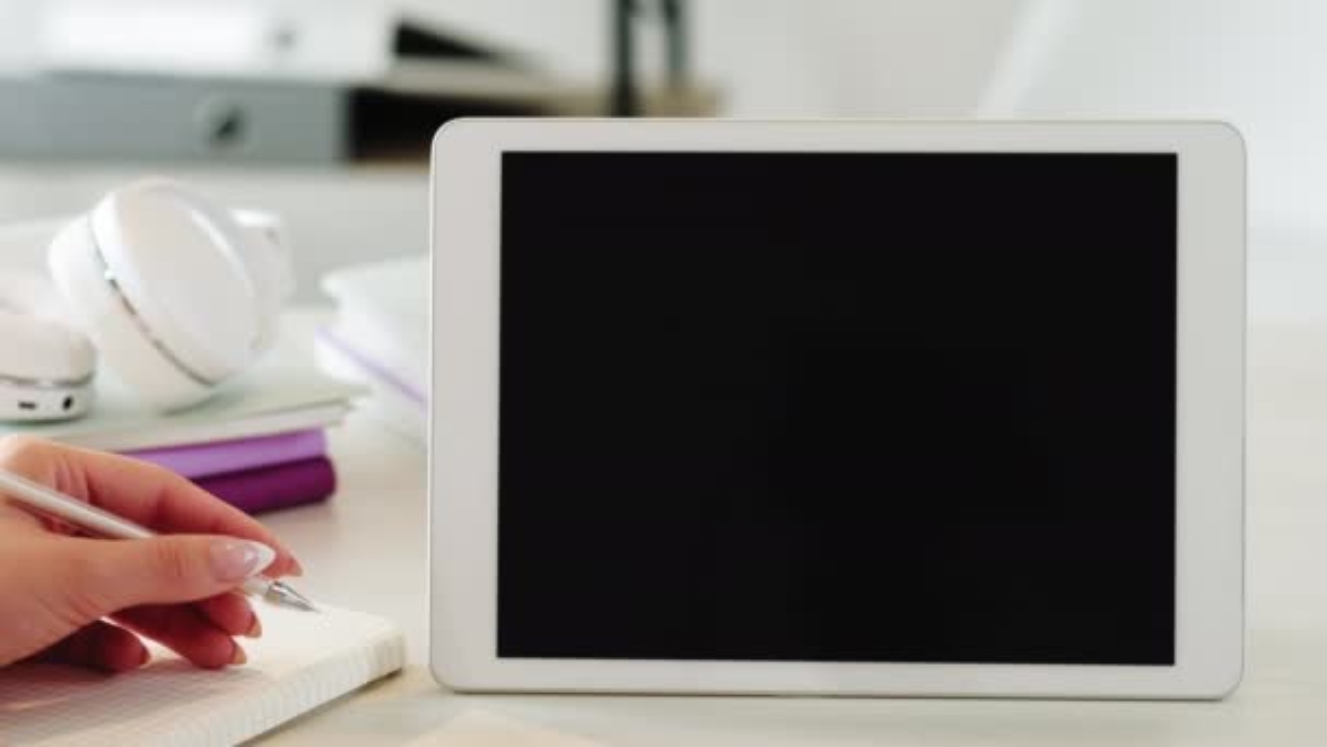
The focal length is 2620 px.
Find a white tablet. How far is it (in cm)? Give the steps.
Position in the image: (837, 409)
Edge pixels: (437, 402), (1242, 409)
Size in the image = sqrt((1242 - 437)**2 + (409 - 402)**2) = 805 px
Real size ~ 24.6 cm
Depth = focal length * real size / size in the image = 2620 * 24.6 / 805 = 80.1 cm
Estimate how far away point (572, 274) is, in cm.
80.6
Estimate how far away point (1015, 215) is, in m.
0.80
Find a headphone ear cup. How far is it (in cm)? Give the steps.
Position in the image: (114, 322)
Edge pixels: (55, 236), (177, 407)
Size in the image = sqrt((177 - 55)**2 + (407 - 236)**2) = 210 px
Real size ~ 7.8 cm
Depth = focal length * real size / size in the image = 2620 * 7.8 / 210 = 97.3 cm
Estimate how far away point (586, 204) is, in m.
0.81
